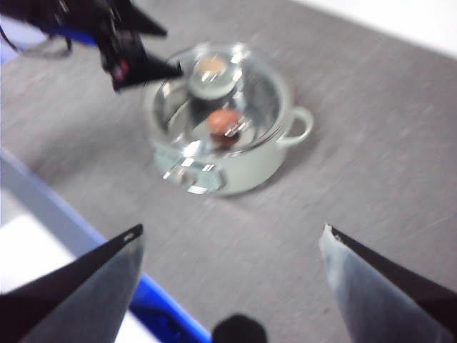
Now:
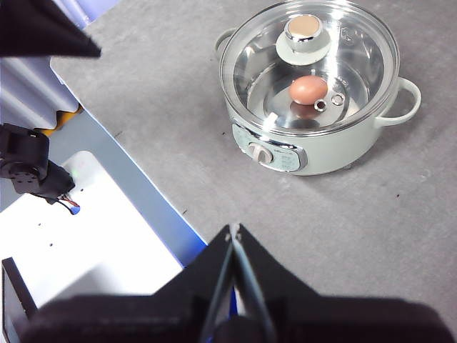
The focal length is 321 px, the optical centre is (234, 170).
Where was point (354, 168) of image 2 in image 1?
[268, 187]
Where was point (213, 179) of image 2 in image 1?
[139, 207]
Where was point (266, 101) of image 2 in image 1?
[187, 132]
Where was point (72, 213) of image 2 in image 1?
out of view
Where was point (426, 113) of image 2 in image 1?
[320, 137]
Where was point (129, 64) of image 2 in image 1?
[45, 104]
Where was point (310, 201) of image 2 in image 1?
[233, 218]
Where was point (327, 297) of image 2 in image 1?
on the gripper
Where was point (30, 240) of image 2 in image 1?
out of view
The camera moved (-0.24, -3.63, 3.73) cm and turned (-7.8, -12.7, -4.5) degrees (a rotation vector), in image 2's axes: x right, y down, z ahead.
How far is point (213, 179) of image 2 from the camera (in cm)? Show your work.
Match in image 1: (139, 207)
Lens distortion: small
Without the rotation = (139, 207) rotated by (7.8, 12.7, 4.5) degrees = (212, 158)
Parallax in y = 158 − 179 = -21 px
Pixels from centre = 158 − 170 = -12 px
Depth = (focal length × move down − pixels from centre × move ahead) / parallax = (321 × (-3.63) − (-12) × 3.73) / (-21) = (-1165.23 − (-44.76)) / (-21) = -1120.47 / (-21) = 53.4 cm
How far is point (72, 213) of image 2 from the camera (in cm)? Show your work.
Match in image 1: out of view, so can't triangulate
Estimated depth ≈ 55.7 cm
